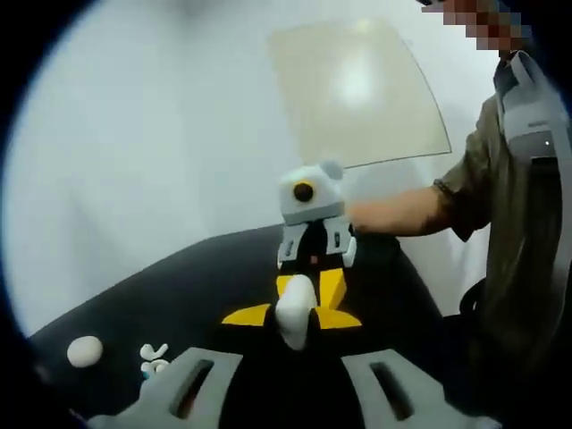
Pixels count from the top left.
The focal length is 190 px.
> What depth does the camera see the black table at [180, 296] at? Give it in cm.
Looks like 24.4 centimetres.
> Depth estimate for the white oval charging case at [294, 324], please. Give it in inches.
I'd estimate 4.1 inches.
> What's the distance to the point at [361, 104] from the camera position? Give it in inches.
The depth is 21.8 inches.
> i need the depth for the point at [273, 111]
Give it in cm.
It's about 62.6 centimetres away.
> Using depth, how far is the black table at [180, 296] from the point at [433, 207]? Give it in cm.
Approximately 43.2 centimetres.
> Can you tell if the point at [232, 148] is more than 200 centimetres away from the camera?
No
